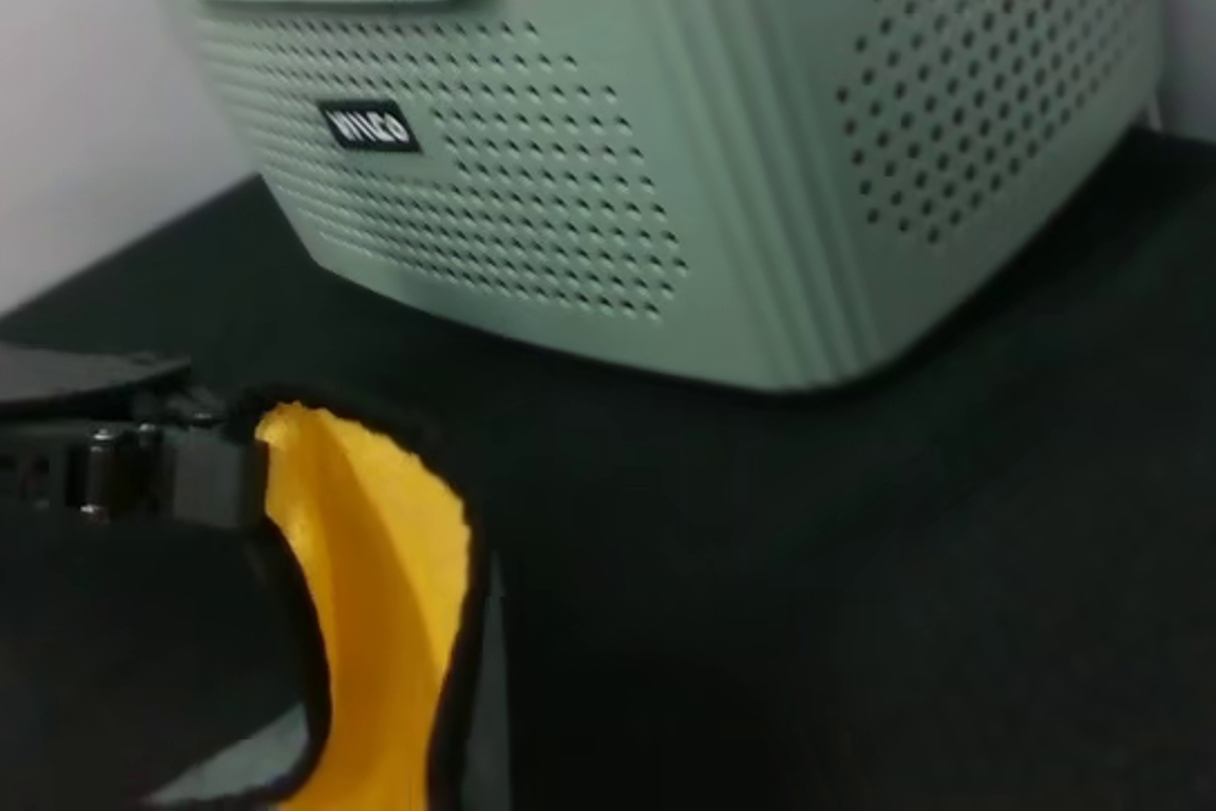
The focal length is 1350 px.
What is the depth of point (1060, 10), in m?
0.446
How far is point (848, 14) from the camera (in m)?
0.379
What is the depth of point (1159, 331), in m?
0.420
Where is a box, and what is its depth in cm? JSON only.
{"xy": [671, 74], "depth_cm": 37.7}
